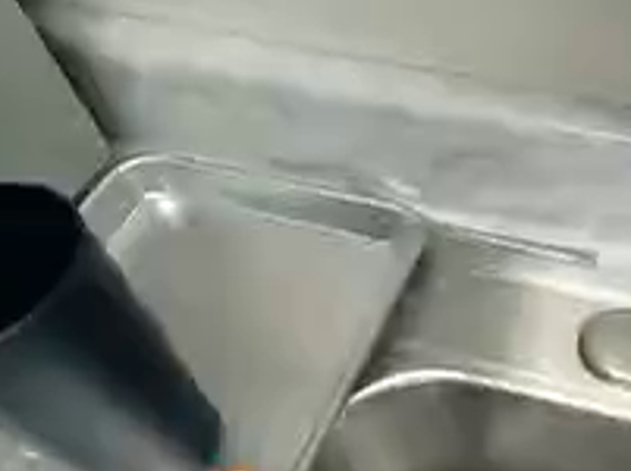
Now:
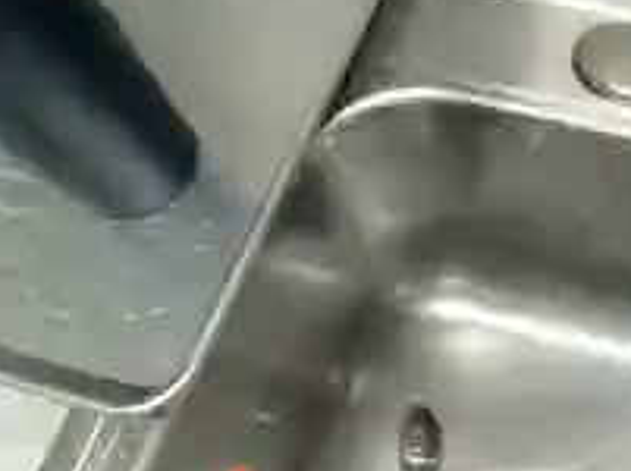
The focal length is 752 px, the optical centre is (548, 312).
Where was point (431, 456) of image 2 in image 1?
out of view
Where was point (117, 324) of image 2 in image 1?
out of view
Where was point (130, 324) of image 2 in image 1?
out of view
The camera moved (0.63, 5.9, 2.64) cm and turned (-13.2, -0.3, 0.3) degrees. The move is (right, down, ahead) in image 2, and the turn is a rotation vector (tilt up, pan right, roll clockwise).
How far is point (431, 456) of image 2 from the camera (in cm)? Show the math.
Match in image 1: out of view, so can't triangulate
Estimated depth ≈ 54.7 cm
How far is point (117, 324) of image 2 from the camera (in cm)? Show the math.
Match in image 1: out of view, so can't triangulate
Estimated depth ≈ 38.3 cm
